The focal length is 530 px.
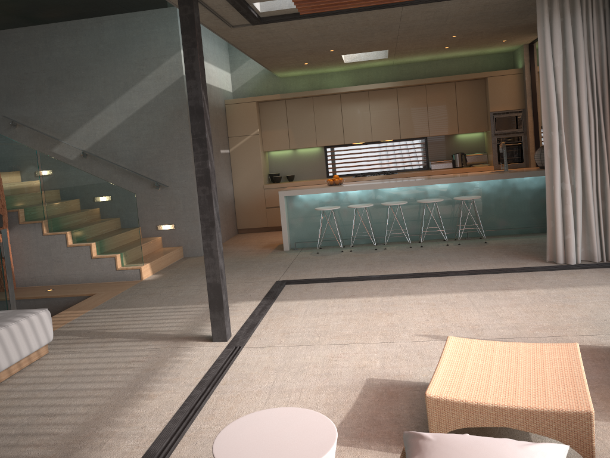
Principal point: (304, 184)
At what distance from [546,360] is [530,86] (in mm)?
7332

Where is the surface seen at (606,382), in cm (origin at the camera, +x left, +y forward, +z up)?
(-172, 301, -113)

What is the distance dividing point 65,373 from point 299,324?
1842mm

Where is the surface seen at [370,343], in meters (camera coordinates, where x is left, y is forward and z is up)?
(-0.49, 3.94, -1.18)

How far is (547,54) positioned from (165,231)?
579 centimetres

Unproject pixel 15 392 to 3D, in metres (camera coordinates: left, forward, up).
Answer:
(1.96, 3.58, -1.41)

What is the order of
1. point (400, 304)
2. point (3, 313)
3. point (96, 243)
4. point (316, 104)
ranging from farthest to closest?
point (316, 104) > point (96, 243) > point (400, 304) > point (3, 313)

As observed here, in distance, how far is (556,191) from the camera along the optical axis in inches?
221

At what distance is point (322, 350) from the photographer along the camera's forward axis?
153 inches

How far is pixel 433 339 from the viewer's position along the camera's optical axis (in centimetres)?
390

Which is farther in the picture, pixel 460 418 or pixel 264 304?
pixel 264 304

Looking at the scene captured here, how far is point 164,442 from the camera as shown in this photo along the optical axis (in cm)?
275

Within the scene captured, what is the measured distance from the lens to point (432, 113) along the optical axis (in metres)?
9.67

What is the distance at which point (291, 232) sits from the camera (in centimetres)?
806

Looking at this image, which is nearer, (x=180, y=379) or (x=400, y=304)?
(x=180, y=379)

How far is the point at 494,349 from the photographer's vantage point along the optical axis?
294 centimetres

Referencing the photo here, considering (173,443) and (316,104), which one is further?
(316,104)

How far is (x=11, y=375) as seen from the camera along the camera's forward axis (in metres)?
3.83

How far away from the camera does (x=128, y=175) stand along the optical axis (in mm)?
8179

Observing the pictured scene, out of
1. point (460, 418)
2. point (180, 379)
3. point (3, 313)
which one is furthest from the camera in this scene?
point (3, 313)

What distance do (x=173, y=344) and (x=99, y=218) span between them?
3.21 metres

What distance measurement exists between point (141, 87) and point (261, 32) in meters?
2.56

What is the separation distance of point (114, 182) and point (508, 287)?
5952mm
